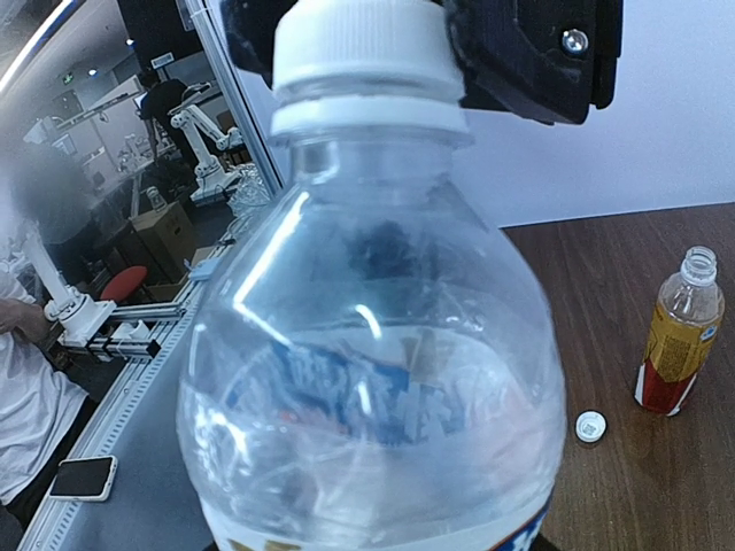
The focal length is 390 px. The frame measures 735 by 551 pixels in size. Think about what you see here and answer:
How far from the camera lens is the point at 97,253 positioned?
7.393 feet

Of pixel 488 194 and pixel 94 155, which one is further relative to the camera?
pixel 94 155

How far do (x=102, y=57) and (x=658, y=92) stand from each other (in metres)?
4.791

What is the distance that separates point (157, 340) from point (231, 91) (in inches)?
20.36

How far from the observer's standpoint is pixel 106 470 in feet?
1.475

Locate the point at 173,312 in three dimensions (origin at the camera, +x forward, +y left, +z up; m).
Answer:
(0.754, 0.424, -0.084)

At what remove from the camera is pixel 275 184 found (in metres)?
0.765

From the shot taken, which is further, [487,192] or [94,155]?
[94,155]

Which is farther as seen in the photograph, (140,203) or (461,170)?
(140,203)

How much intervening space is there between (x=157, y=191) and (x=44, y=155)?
40.37 inches

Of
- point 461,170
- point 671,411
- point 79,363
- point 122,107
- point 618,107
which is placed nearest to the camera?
point 671,411

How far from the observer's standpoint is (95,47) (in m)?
3.015

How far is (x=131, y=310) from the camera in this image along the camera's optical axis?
816 mm

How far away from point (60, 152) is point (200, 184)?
1.974 meters

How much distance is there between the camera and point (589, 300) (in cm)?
46.8

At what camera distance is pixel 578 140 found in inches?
22.71

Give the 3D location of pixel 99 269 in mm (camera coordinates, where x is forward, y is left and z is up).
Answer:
(2320, 1961, 29)

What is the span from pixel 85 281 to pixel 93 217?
462 millimetres

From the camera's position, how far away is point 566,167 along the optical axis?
613 mm

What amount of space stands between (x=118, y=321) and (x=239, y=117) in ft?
1.850

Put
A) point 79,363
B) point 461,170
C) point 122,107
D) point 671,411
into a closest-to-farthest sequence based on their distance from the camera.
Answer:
point 671,411 → point 461,170 → point 79,363 → point 122,107

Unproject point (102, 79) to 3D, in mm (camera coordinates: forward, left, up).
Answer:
(3150, 2927, 2095)

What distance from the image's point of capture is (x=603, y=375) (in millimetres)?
375
